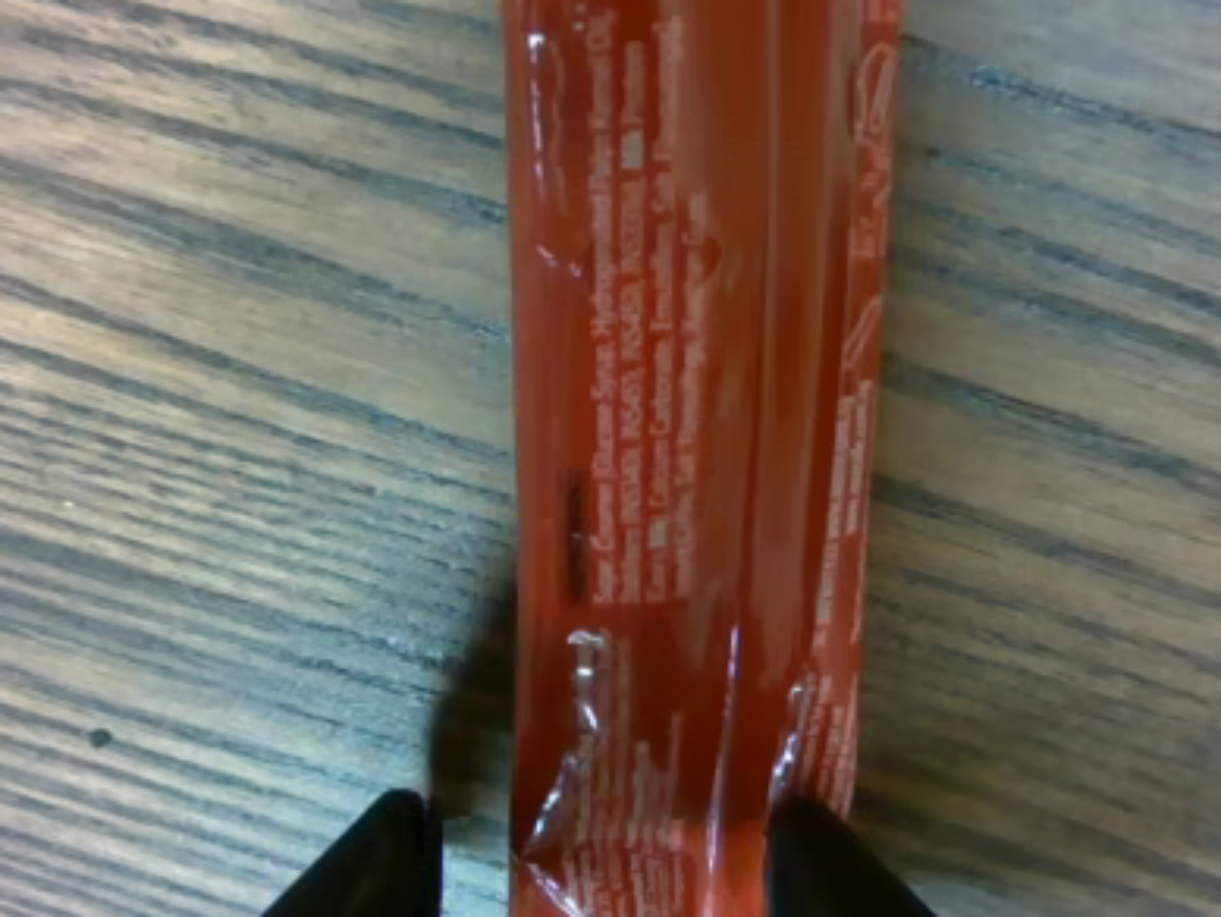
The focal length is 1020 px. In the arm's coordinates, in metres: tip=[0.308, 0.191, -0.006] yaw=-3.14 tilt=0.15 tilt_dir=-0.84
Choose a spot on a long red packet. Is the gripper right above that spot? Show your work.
Long red packet: at (701, 26)
Spot straight below the gripper: (611, 850)
Gap right in the picture ≈ 0.006 m
Gap up in the picture ≈ 0.070 m
Picture right, in the arm's axes = (cos(yaw), sin(yaw)) = (cos(-3.14), sin(-3.14)) = (-1.000, -0.002)
Picture up, in the arm's axes = (-sin(yaw), cos(yaw)) = (0.002, -1.000)
Move = gap right × picture right + gap up × picture up = 0.006 × (-1.000, -0.002) + 0.070 × (0.002, -1.000) = (-0.006, -0.070) m
Target = tip + move = (0.308, 0.191) + (-0.006, -0.070) = (0.302, 0.121) m
Length of the move = √((-0.006)² + (-0.070)²) = 0.070 m
Lined up (within 0.02 m)? 0.070 ≥ 0.02, so no
